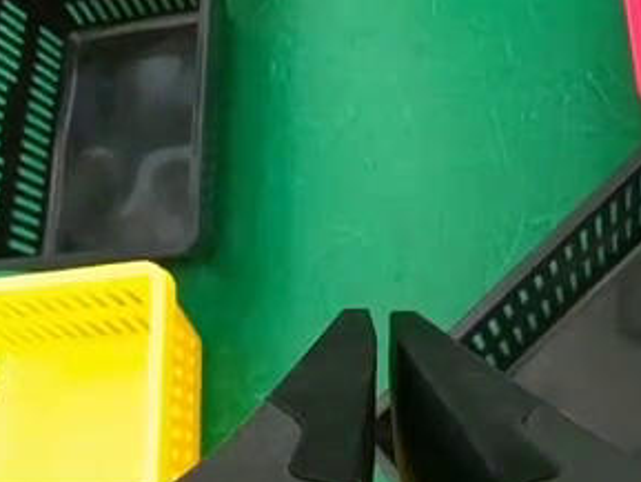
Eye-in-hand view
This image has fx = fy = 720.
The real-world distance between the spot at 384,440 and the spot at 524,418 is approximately 15.3 centimetres.
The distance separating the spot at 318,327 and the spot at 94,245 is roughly 11.1 centimetres.
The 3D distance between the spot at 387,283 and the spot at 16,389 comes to 16.5 centimetres.
